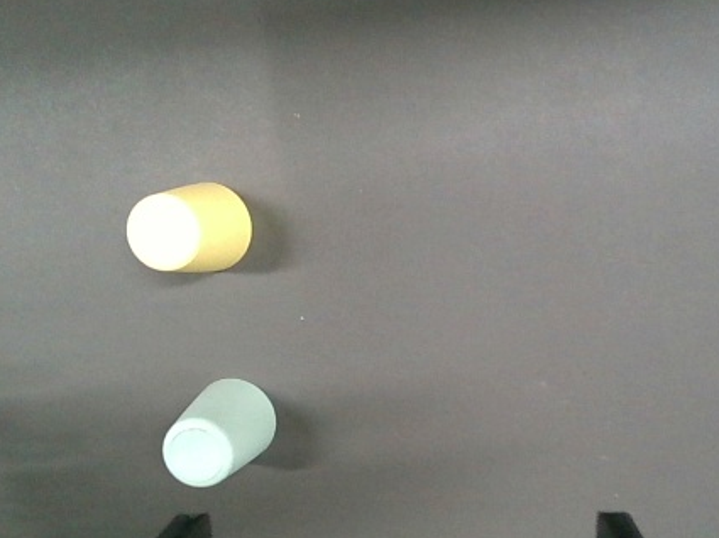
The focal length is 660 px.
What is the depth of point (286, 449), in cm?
59.2
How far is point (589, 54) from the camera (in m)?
0.527
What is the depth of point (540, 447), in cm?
58.2
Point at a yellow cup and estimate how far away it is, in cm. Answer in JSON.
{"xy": [195, 227], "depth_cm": 47.9}
